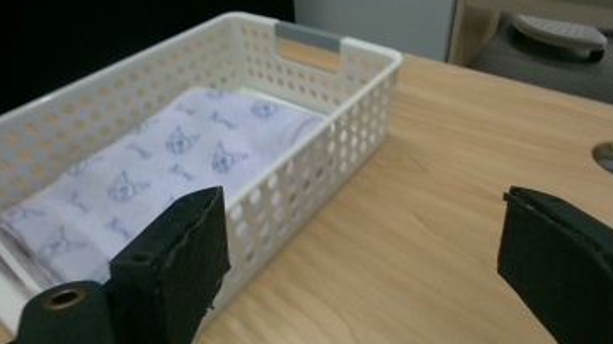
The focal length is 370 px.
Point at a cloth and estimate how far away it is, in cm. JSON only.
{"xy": [218, 137], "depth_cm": 30.2}
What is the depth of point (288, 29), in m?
0.353
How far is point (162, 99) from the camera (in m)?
0.360
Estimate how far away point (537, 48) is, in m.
1.644
